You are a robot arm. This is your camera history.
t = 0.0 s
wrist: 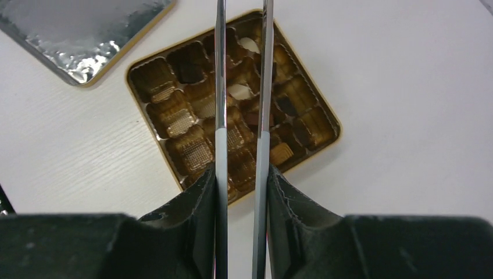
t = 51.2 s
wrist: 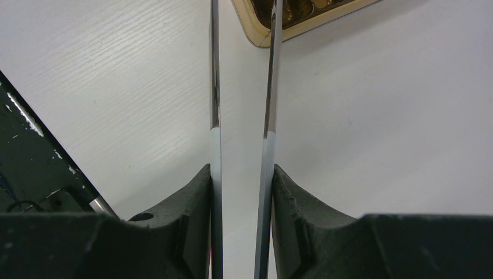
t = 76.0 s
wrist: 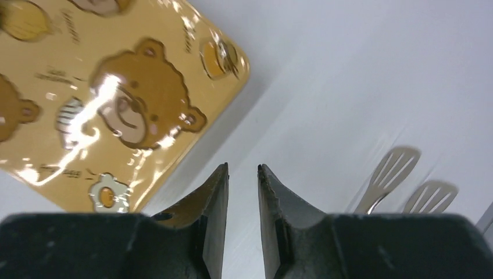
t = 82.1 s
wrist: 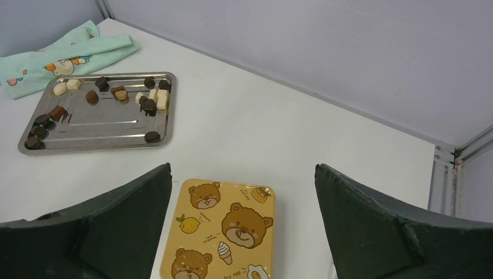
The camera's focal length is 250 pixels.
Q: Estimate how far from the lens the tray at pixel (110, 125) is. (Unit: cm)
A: 62.7cm
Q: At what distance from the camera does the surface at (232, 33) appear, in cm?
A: 71.2cm
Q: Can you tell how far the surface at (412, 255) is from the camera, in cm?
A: 6.3cm
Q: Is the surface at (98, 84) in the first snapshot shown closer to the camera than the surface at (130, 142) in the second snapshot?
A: no
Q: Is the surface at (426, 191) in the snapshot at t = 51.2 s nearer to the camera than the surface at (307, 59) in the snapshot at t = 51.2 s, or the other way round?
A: the surface at (307, 59) in the snapshot at t = 51.2 s
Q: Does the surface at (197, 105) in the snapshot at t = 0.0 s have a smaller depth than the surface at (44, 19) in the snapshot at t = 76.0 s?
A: no
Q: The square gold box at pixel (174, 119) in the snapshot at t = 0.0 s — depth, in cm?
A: 28.0cm
